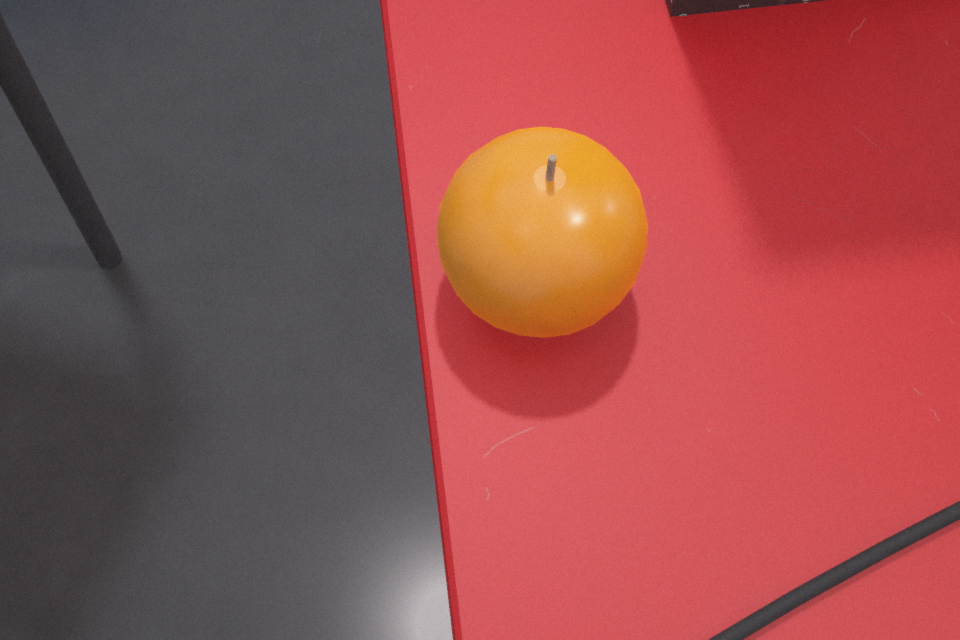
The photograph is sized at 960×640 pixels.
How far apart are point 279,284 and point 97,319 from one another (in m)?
0.20

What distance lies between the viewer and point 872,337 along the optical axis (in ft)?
1.22

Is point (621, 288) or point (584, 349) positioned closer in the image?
point (621, 288)

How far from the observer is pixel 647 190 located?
1.303 ft

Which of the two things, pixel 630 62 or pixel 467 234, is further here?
pixel 630 62

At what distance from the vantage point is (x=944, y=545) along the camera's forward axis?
34.1 centimetres

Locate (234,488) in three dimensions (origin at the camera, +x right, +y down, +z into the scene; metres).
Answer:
(-0.250, 0.171, 1.144)

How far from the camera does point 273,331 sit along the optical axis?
1.23 metres

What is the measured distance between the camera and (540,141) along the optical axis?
334 millimetres

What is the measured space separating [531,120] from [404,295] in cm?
84.9

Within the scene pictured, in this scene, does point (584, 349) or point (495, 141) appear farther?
point (584, 349)

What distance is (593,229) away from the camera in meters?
0.32

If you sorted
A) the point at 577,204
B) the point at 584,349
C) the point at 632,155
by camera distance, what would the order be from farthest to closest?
the point at 632,155 → the point at 584,349 → the point at 577,204

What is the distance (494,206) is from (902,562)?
0.16 meters

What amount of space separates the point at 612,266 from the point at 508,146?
0.05 m

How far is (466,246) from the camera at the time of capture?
330 mm

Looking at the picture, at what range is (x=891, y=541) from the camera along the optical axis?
33.7cm

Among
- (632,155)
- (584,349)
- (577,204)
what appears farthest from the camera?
(632,155)

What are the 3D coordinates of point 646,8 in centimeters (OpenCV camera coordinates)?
(6.4, -12.1, 43.6)

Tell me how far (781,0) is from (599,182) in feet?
0.52

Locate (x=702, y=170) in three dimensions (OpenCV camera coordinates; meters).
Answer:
(0.079, -0.053, 0.402)

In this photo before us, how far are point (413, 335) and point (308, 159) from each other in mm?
265

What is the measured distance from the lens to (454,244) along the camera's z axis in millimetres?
335
